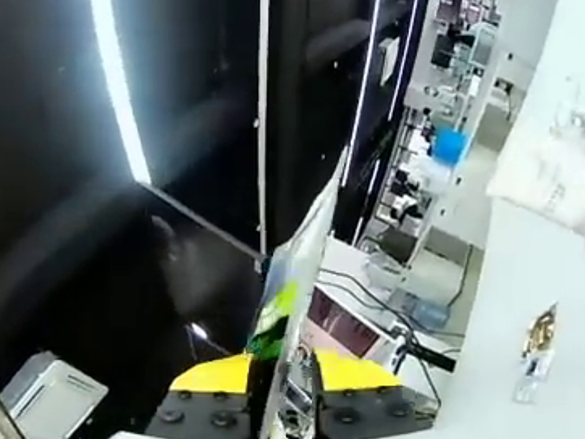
The range from the camera to pixel (461, 352) is 60 centimetres.
The distance between the camera and pixel (454, 12) comes out to 370 centimetres.
Measured from the camera, pixel (462, 146) is 258 centimetres away.
By my estimate, pixel (543, 52) is 72 centimetres from the camera.
The camera is separated from pixel (181, 142) by 269 centimetres.
